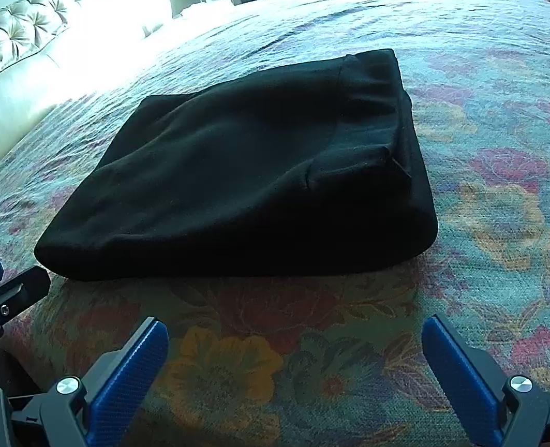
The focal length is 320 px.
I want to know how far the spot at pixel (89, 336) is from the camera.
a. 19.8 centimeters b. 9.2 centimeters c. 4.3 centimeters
a. 19.8 centimeters

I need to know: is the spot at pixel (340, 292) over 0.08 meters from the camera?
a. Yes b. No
a. Yes

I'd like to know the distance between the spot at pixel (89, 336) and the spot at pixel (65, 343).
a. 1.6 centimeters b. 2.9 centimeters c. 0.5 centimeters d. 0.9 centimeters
b. 2.9 centimeters

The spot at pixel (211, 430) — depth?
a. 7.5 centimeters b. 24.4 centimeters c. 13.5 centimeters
c. 13.5 centimeters

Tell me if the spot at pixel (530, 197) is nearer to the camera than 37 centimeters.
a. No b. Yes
b. Yes

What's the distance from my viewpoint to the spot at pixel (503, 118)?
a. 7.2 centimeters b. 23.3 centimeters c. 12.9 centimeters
b. 23.3 centimeters

